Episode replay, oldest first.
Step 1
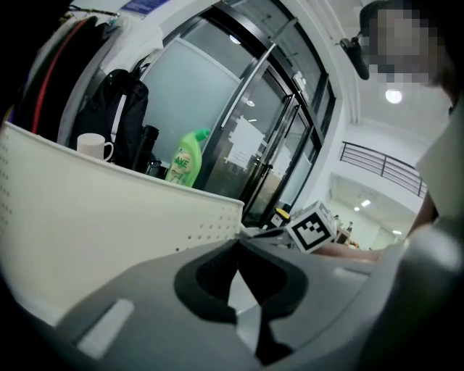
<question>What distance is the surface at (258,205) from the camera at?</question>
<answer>6.6ft</answer>
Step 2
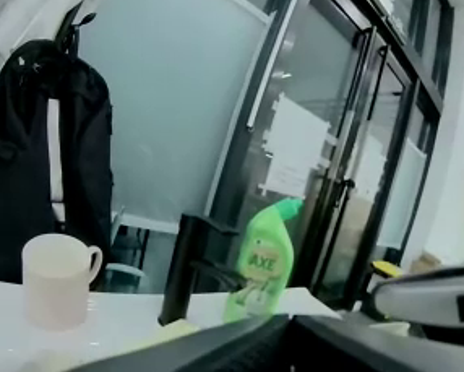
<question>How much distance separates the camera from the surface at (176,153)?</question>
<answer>3.9ft</answer>
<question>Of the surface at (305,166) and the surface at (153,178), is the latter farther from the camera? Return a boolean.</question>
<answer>false</answer>
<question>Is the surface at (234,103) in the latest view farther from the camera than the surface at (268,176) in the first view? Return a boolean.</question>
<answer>false</answer>
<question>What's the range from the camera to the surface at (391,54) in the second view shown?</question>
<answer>5.8ft</answer>
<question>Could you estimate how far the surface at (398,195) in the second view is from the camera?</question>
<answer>7.6ft</answer>
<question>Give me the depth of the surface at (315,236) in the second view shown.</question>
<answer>5.6ft</answer>
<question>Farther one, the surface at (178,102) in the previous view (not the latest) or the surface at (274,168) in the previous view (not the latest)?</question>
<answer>the surface at (274,168) in the previous view (not the latest)</answer>
